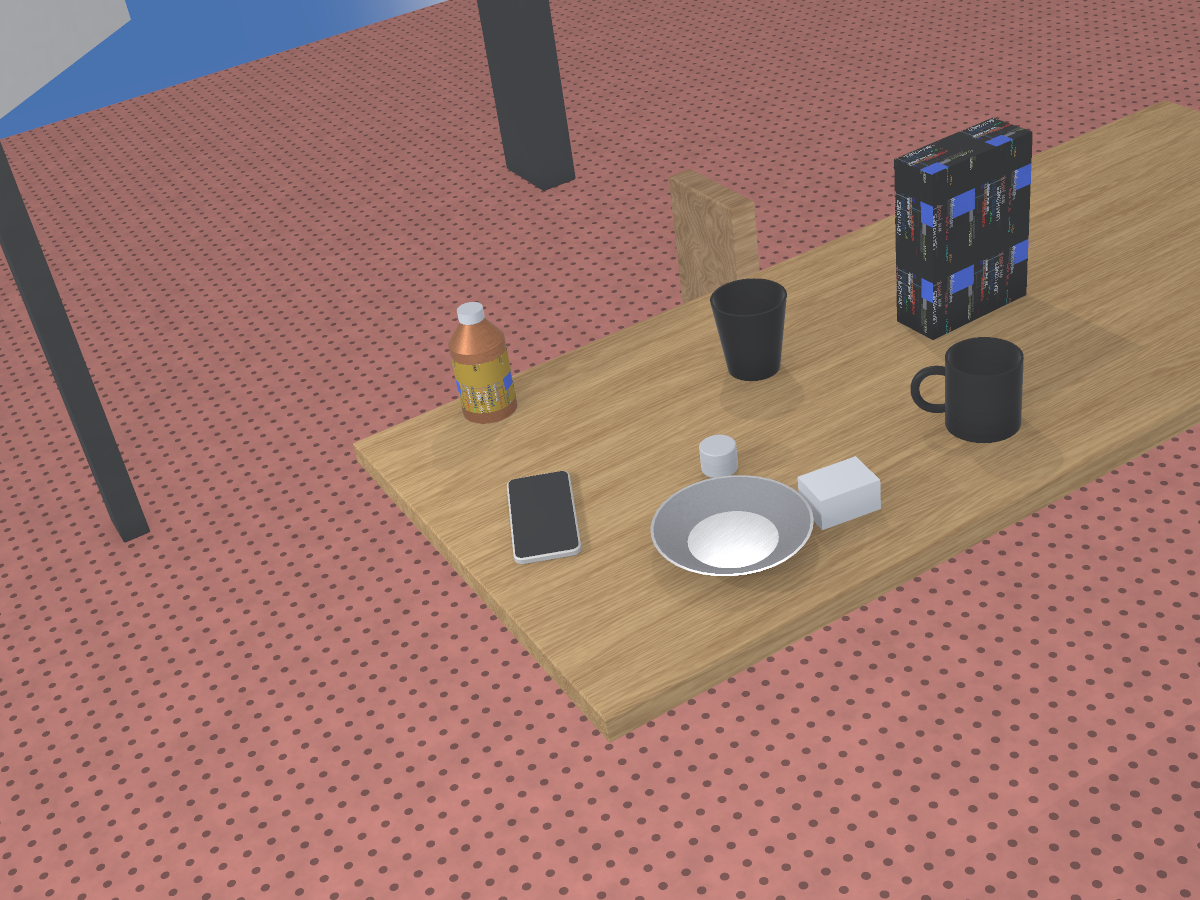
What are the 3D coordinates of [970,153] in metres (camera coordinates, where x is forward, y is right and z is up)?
(1.666, 0.419, 0.336)

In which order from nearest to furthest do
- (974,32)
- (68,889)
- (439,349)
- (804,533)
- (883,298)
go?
(804,533)
(883,298)
(68,889)
(439,349)
(974,32)

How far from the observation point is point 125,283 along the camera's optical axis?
171.04 inches

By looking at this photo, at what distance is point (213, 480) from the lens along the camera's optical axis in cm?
341.6

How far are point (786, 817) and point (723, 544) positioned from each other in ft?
3.42

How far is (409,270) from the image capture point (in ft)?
13.69

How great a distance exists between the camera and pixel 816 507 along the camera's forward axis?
1.49 meters

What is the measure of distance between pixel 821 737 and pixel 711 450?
1.09 m

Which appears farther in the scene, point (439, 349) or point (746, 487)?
point (439, 349)

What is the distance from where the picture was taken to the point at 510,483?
5.298 feet

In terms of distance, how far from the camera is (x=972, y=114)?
14.915 feet

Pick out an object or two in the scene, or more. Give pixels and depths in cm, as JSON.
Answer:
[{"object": "bottle", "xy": [481, 367], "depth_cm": 169.2}, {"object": "box", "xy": [962, 226], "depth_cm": 169.8}]

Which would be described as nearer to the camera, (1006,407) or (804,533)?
(804,533)

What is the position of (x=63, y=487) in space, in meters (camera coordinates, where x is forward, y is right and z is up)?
(3.475, -1.267, -0.089)

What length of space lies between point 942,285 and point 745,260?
1.36 meters

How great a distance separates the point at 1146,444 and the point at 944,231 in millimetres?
330

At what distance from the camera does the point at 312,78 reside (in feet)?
18.41

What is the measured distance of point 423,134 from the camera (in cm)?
499.9
